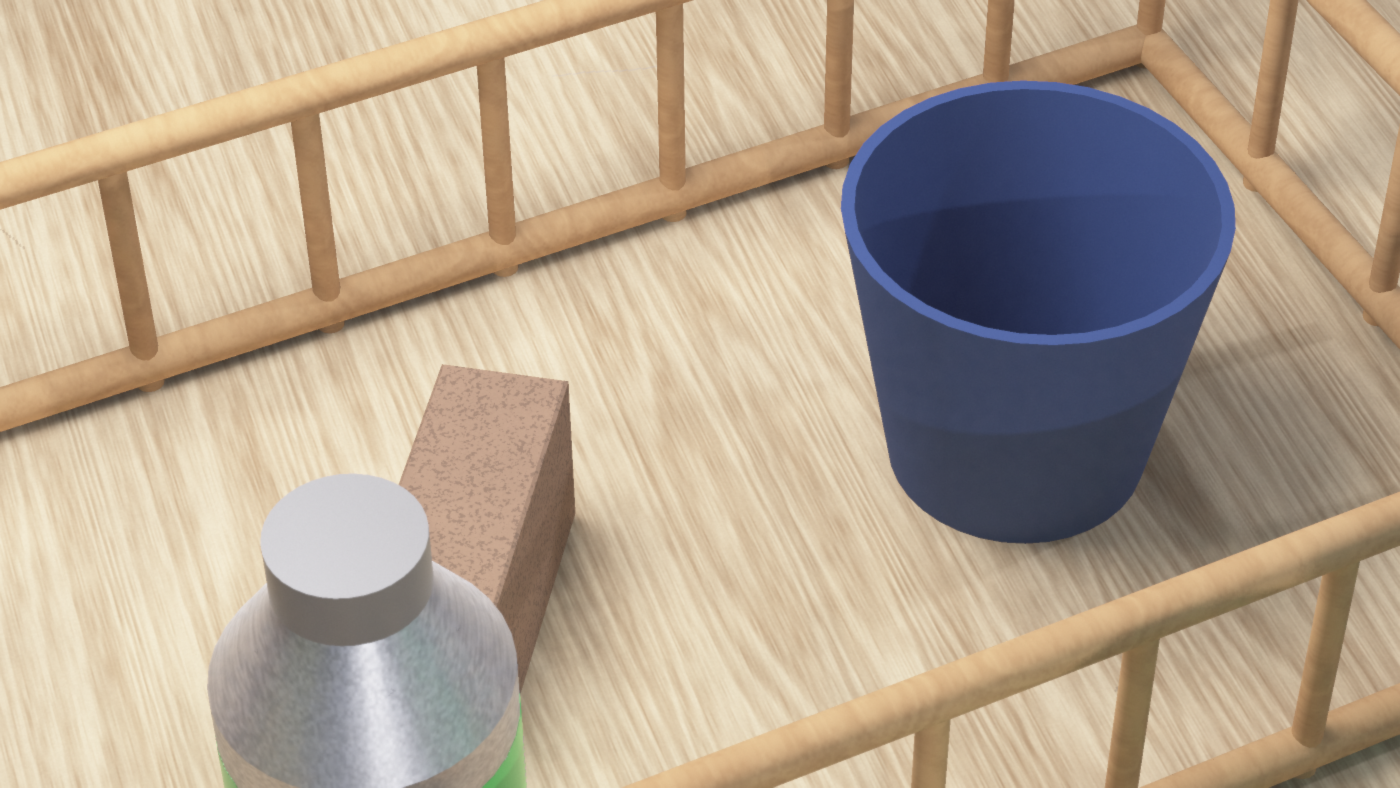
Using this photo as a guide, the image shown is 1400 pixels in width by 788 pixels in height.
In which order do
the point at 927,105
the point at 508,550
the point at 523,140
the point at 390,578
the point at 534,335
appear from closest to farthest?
the point at 390,578
the point at 508,550
the point at 927,105
the point at 534,335
the point at 523,140

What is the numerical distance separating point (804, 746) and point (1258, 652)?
0.156 meters

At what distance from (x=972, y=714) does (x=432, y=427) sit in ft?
0.439

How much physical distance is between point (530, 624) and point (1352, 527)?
7.20 inches

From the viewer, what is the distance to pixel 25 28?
86.6 cm

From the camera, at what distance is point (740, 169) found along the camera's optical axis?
0.807 meters

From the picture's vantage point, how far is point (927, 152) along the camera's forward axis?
72.7 centimetres

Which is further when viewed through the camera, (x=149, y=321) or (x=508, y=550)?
(x=149, y=321)

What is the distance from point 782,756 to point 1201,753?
0.443 ft

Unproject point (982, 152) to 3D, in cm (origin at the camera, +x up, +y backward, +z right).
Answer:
(5.6, -73.4, 6.5)

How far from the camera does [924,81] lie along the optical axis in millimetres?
847

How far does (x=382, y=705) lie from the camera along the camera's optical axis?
1.875 feet

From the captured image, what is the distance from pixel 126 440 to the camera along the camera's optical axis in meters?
0.757

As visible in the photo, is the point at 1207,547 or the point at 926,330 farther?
the point at 1207,547

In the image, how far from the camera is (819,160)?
0.815m

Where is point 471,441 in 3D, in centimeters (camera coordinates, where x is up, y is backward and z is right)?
(-1.0, -69.3, -5.0)

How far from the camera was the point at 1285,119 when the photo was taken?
83.5cm
